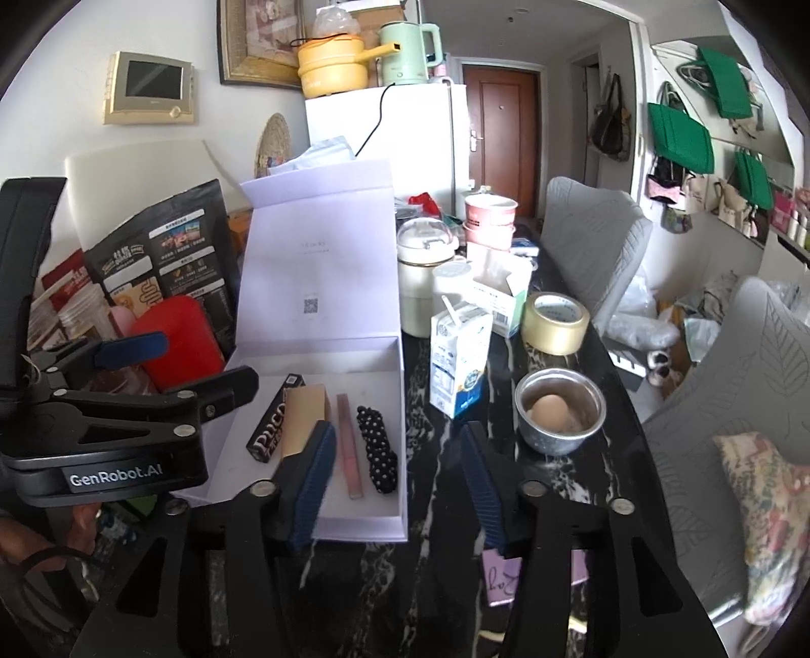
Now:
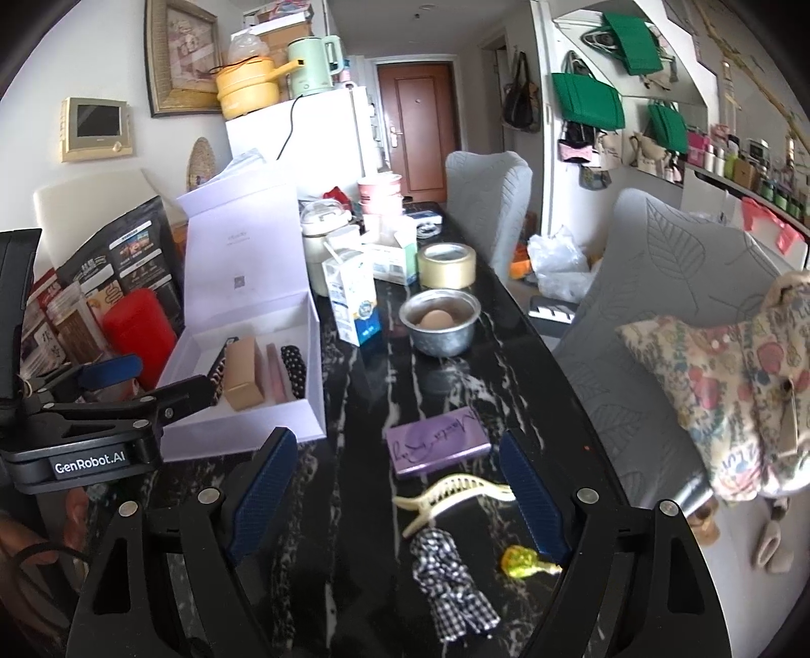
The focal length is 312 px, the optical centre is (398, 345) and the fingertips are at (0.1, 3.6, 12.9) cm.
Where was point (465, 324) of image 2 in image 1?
[590, 431]
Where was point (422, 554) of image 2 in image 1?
out of view
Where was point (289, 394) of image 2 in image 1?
[366, 478]
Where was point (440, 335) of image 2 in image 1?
[560, 440]
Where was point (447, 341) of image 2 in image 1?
[564, 444]
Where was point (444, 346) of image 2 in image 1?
[558, 448]
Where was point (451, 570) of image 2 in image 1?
out of view
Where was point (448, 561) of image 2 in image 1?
out of view
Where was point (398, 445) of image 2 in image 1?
[495, 572]
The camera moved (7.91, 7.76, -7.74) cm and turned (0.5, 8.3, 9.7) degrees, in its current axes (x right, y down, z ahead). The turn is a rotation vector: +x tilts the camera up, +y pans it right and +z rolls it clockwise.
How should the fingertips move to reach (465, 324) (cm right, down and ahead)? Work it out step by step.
In image 1: (590, 431)
Lens distortion: too large to triangulate
Estimated depth ≈ 34.5 cm
Right of the camera ≈ 7.6 cm
Down from the camera ≈ -2.4 cm
From the fingertips = (right, down, depth) − fingertips = (7.6, -2.4, 34.5) − (0.1, 3.6, 12.9) = (7.5, -6.0, 21.6) cm
Between the fingers? no
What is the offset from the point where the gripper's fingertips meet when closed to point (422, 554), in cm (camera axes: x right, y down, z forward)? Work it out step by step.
In image 1: out of view, so can't triangulate
Estimated depth ≈ 18.6 cm
Right of the camera ≈ 1.7 cm
Down from the camera ≈ 14.9 cm
From the fingertips = (right, down, depth) − fingertips = (1.7, 14.9, 18.6) − (0.1, 3.6, 12.9) = (1.6, 11.3, 5.7) cm
Between the fingers? no
